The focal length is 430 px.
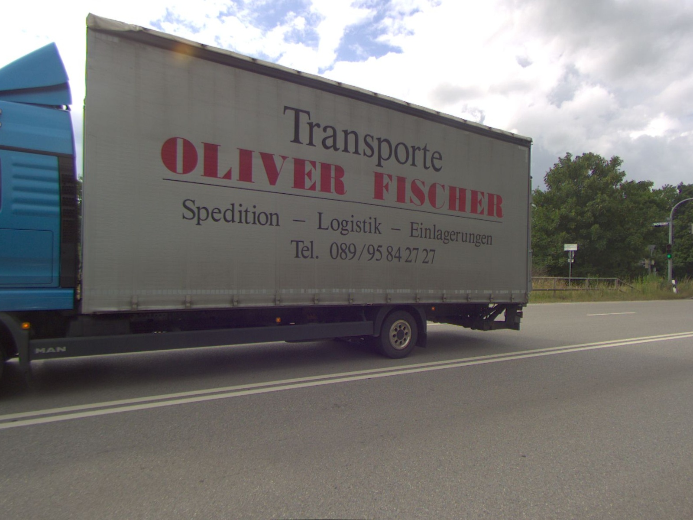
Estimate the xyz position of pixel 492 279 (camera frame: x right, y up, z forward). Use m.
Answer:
(2.63, -0.34, 7.84)

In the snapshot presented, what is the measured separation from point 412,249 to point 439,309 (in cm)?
118

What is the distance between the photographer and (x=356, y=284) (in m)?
6.35

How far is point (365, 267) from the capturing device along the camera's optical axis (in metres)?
6.43

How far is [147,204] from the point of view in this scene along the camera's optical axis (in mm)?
4906

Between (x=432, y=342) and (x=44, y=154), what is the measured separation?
240 inches

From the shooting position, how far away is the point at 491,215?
799cm

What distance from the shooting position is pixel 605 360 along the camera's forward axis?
22.6 ft

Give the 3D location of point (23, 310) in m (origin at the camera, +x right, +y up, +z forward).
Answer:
(-3.41, -0.51, 4.34)

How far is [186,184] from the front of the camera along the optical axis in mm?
5625

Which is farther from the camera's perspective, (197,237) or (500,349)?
(500,349)

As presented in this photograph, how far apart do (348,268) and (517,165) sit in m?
4.33

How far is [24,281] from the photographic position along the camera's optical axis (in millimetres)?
4240

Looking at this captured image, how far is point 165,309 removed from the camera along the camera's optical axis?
5262mm

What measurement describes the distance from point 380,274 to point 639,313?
40.6ft

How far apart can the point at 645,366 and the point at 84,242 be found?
7.93 metres

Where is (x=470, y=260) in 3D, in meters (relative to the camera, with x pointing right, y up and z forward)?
(2.19, 0.00, 7.63)

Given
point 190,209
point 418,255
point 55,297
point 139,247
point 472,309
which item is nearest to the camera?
point 55,297

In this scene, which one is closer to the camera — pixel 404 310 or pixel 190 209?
pixel 190 209

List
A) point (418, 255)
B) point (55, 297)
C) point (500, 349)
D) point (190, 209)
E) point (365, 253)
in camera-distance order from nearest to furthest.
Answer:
point (55, 297)
point (190, 209)
point (365, 253)
point (418, 255)
point (500, 349)

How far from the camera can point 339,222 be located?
20.3ft

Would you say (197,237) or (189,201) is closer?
(197,237)

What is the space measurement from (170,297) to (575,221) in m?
32.0
